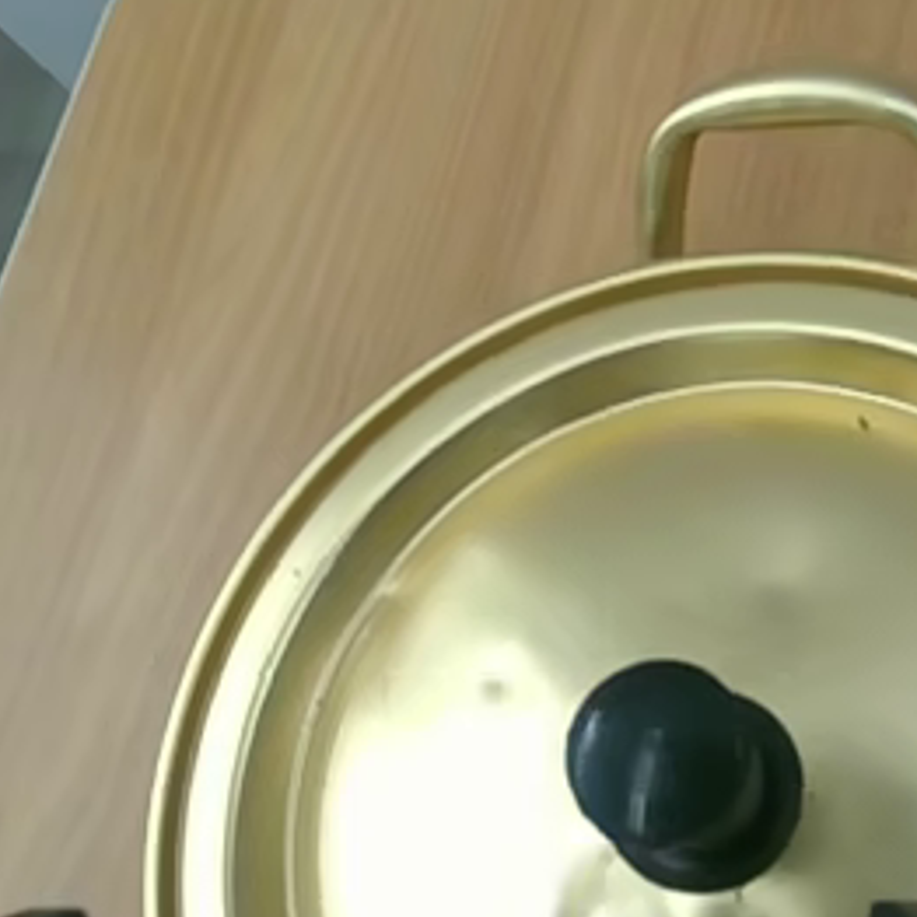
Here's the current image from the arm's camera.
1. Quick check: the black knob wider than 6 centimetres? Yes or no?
No
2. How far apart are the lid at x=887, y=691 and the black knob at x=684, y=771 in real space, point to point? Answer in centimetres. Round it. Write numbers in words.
Four centimetres
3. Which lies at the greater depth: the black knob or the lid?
The lid
